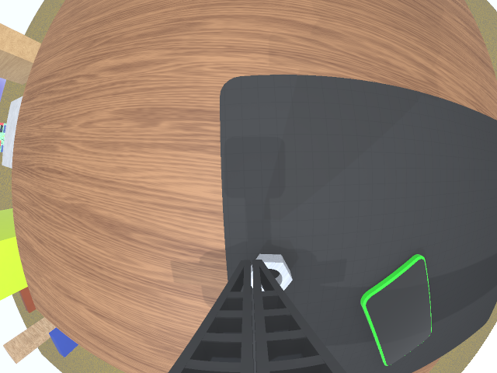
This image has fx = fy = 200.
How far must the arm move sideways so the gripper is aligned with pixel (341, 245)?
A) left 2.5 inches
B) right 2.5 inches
B)
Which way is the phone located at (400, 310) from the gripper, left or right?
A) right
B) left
A)
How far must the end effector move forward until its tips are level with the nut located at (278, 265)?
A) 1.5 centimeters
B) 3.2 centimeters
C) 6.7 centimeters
A)
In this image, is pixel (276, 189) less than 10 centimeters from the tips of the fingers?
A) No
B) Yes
B)
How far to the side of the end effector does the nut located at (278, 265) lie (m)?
Right 0.017 meters.
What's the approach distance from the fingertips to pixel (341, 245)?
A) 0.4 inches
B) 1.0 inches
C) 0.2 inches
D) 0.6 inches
B)
